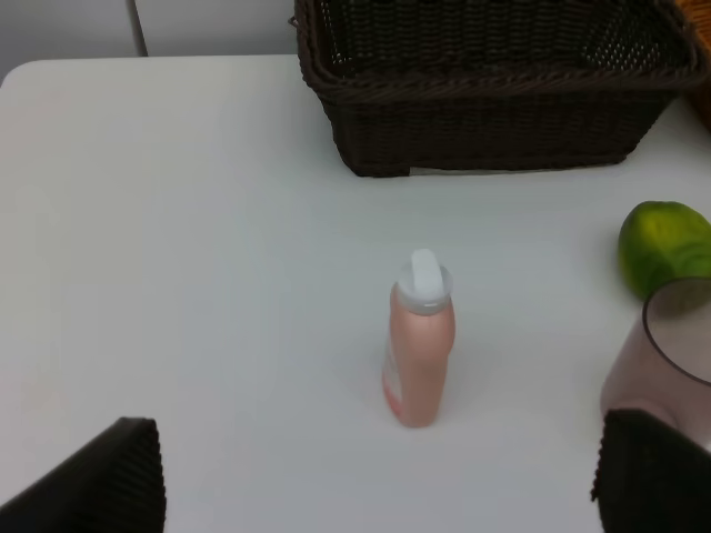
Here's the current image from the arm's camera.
Does the green fruit lie left or right of the jaws? -> Right
What's the camera's distance to the dark basket at column 430, row 83? -> 45.1 cm
From the fingertips, how far forward (along the gripper axis) is the mauve cup? -> 18.4 cm
Relative to the gripper's current aim, how far over and up or down is the dark basket at column 430, row 83? -> Right by 4.5 cm and up by 1.4 cm
left/right distance from the fingertips to the pink bottle -> Right by 2.8 cm
How far forward along the gripper's pointing direction does the pink bottle sit relative to the gripper's fingertips? -> 19.7 cm
Suppose you drive the end effector forward by 60 cm. Would you still come up short of the green fruit? -> No
Relative to my gripper, is the mauve cup on the left or the right? -> Right
